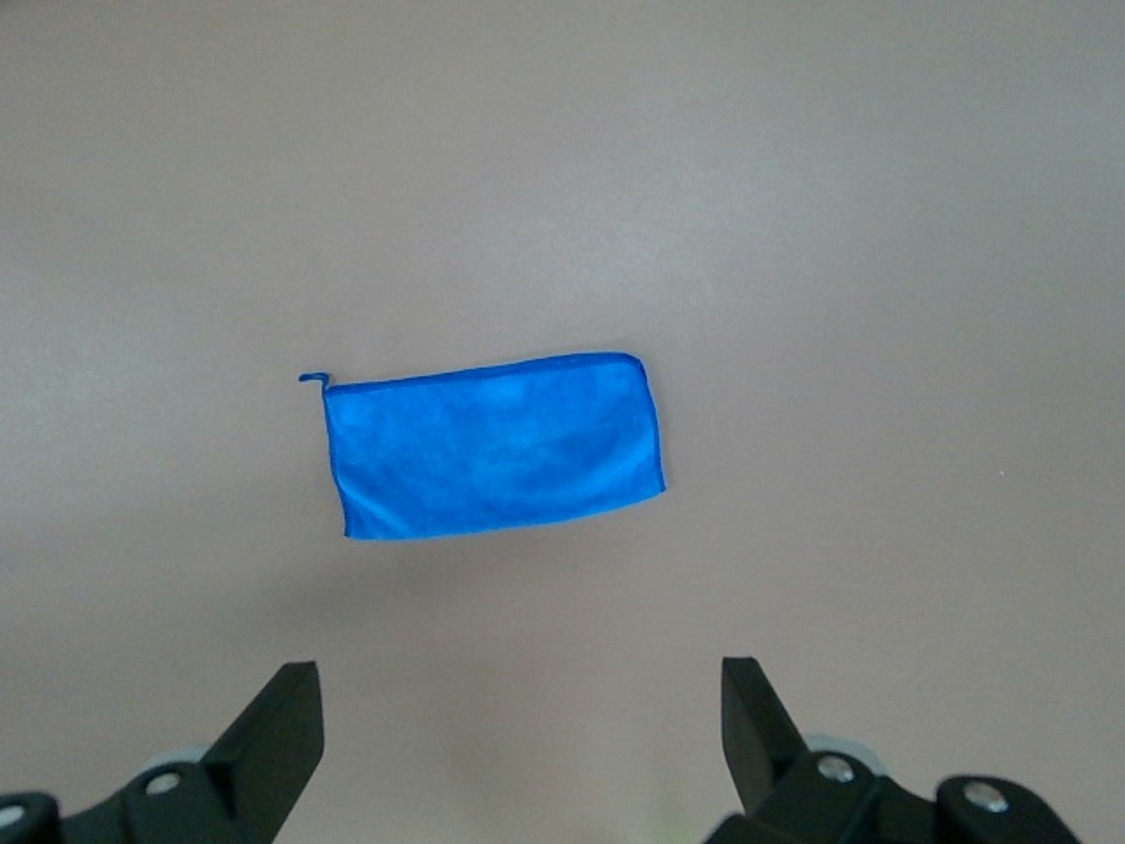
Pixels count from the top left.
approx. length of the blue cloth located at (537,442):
0.300 metres
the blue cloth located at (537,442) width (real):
0.147 metres
